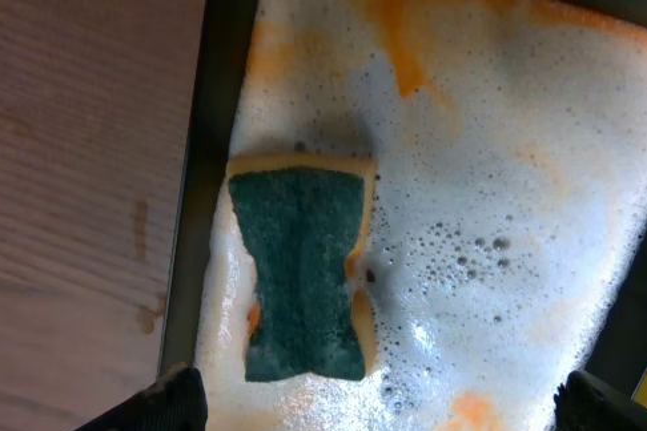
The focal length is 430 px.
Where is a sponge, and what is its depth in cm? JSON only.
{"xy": [302, 270], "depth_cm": 16.9}
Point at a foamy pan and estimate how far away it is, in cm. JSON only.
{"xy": [554, 158], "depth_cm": 18.0}
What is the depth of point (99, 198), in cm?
18.2
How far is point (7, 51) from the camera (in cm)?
16.3
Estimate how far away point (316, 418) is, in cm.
21.4
